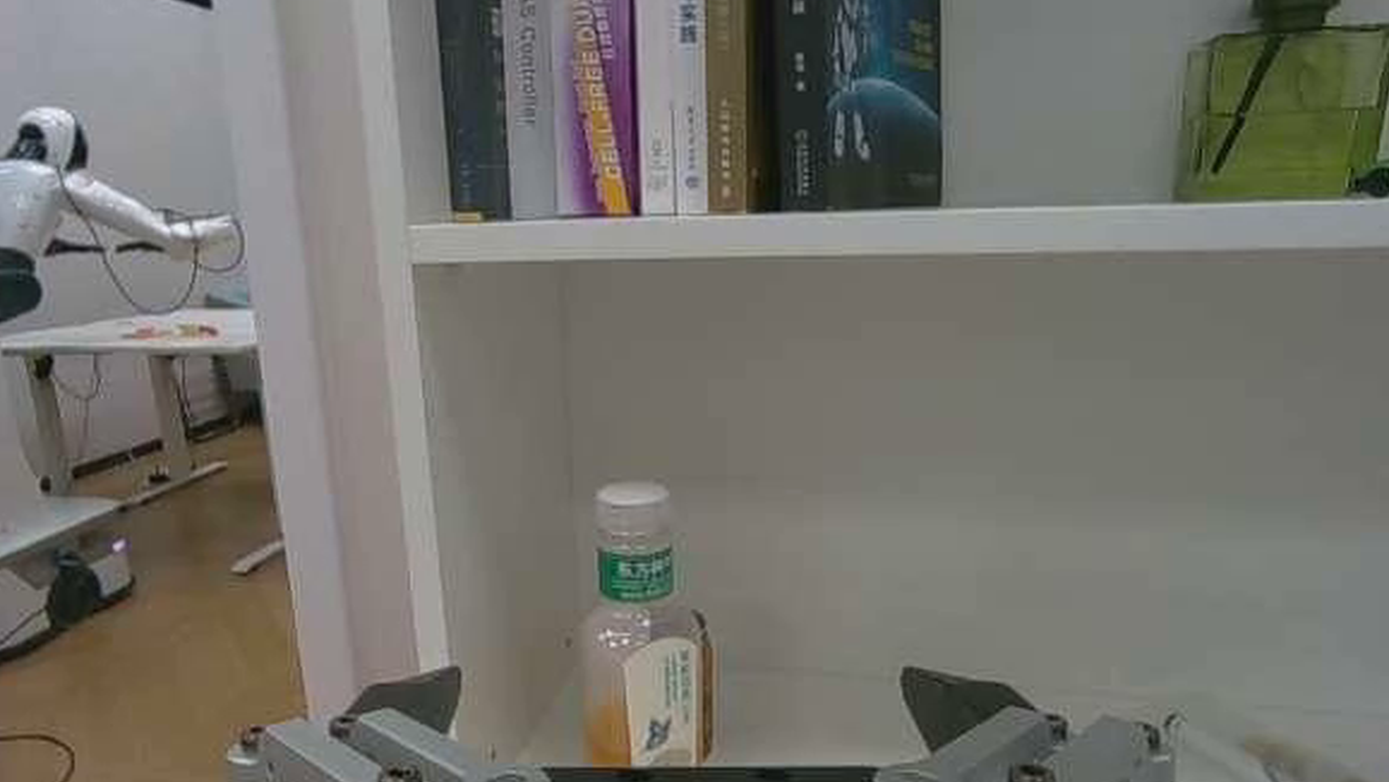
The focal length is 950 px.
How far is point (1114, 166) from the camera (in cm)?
58.3
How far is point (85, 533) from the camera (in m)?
2.714
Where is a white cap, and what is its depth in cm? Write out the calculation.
Pixel: (634, 509)
Edges: (596, 509), (670, 509)
Apparent size = 670 - 596 = 74 px
Physical size ~ 3.9 cm
Depth = focal length * physical size / apparent size = 950 * 3.9 / 74 = 50.1 cm
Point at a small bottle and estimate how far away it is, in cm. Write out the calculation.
Pixel: (644, 646)
Edges: (581, 624), (704, 624)
Apparent size = 704 - 581 = 123 px
Physical size ~ 6.8 cm
Depth = focal length * physical size / apparent size = 950 * 6.8 / 123 = 52.5 cm
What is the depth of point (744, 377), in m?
0.674
